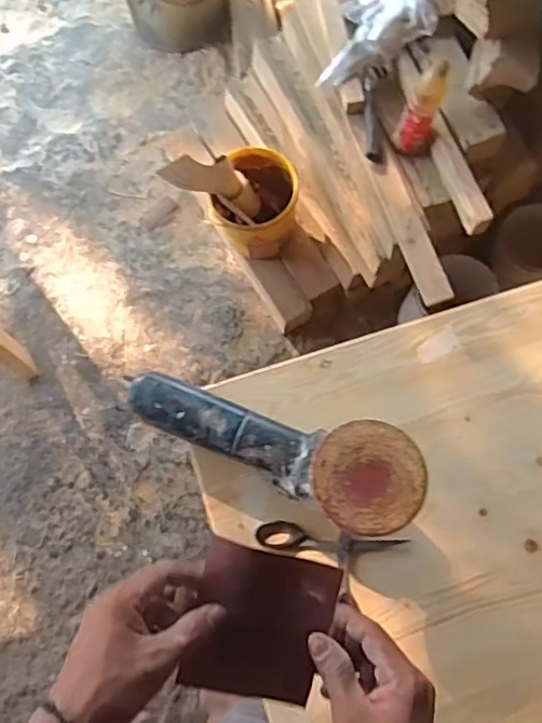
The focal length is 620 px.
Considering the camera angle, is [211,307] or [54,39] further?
[54,39]

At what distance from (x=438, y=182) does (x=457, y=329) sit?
22.69 inches

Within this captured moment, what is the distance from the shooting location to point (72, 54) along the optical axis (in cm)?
175.6

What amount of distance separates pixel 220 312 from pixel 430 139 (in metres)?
0.617

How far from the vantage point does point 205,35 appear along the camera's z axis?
175.0 centimetres

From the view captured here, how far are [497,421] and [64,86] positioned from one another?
157.1cm

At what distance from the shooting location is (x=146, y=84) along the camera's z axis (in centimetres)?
173.5

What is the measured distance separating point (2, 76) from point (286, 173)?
3.143ft

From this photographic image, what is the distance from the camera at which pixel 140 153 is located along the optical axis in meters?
1.635

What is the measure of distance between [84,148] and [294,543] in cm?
136.8

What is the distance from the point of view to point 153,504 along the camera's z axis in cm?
137.2

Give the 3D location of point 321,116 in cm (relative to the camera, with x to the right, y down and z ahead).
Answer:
(10.5, -51.1, 129.3)

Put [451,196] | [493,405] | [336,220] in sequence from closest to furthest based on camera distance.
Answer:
[493,405] < [451,196] < [336,220]

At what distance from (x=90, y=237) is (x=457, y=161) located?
0.910m

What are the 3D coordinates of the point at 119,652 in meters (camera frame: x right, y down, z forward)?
(-0.099, 0.190, 0.409)

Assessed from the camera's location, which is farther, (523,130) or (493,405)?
(523,130)

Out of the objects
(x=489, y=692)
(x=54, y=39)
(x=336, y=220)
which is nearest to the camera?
(x=489, y=692)

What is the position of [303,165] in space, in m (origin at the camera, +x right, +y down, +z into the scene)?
(0.074, -0.442, 1.403)

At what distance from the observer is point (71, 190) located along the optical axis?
161.6 centimetres

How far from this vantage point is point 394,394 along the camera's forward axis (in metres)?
0.678

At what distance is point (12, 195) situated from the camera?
1.608m

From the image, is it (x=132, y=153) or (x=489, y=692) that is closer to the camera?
(x=489, y=692)

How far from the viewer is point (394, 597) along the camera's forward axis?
24.35 inches
